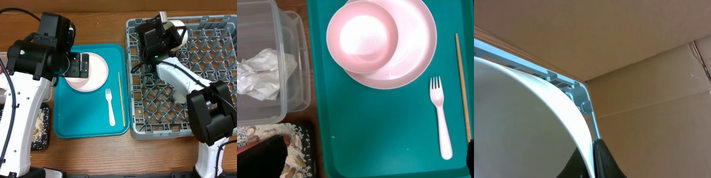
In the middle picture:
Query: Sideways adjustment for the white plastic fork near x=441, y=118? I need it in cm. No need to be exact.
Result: Should be 12cm right.
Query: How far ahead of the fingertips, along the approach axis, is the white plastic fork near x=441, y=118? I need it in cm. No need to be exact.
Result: Still 21cm.
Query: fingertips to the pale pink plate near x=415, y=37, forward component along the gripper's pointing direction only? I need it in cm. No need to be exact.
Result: It's 28cm.
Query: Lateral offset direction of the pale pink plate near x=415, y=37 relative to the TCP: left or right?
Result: Easy: right.
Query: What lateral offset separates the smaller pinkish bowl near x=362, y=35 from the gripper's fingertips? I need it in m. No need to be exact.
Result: It comes to 0.03m left.
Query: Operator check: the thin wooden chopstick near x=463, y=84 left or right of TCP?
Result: The answer is right.
